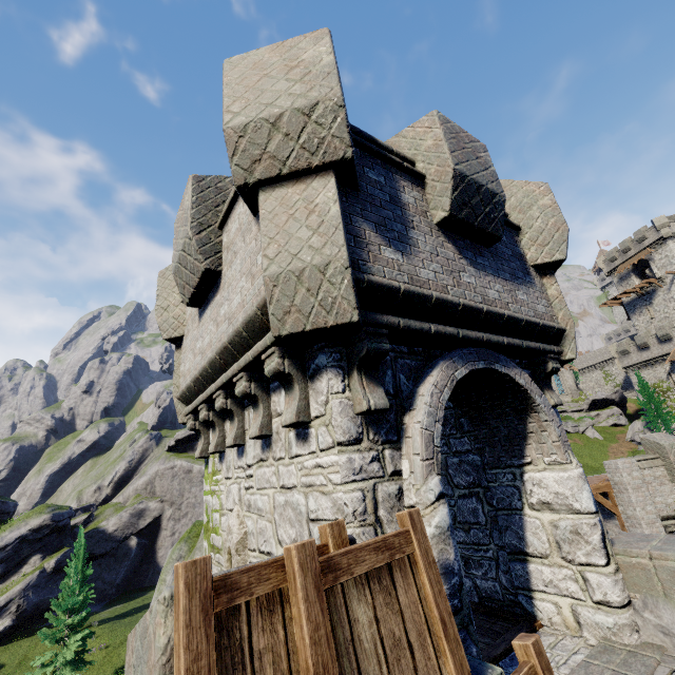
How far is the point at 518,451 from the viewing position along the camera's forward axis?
5.59 meters

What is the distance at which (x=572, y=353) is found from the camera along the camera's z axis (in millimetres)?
5938

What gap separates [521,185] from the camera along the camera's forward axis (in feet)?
22.8

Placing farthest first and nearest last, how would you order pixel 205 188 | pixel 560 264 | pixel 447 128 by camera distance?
pixel 560 264 > pixel 205 188 > pixel 447 128

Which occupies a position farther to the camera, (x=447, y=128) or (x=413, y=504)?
(x=447, y=128)

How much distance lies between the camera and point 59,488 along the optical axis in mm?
69812

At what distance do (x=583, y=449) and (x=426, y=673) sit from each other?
57.8 metres

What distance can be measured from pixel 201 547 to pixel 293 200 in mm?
22613

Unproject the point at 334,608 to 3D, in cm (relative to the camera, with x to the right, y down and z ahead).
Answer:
(-2, 157, 196)

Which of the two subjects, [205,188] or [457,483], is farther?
[457,483]

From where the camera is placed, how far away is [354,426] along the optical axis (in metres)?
3.41

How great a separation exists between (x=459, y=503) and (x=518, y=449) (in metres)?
1.72

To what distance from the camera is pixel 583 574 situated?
4.72 m

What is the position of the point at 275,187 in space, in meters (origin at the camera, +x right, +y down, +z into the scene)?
(-0.69, -1.67, 3.75)

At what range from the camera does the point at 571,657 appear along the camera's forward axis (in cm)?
431

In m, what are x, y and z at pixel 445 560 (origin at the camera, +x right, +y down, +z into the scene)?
(0.98, 2.03, 3.07)

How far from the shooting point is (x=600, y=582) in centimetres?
456

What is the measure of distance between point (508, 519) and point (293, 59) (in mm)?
7285

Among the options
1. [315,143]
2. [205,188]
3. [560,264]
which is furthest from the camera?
[560,264]

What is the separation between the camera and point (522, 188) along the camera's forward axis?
6.91 metres

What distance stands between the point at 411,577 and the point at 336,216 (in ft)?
10.4

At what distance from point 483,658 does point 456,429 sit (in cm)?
332

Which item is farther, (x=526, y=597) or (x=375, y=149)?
(x=526, y=597)
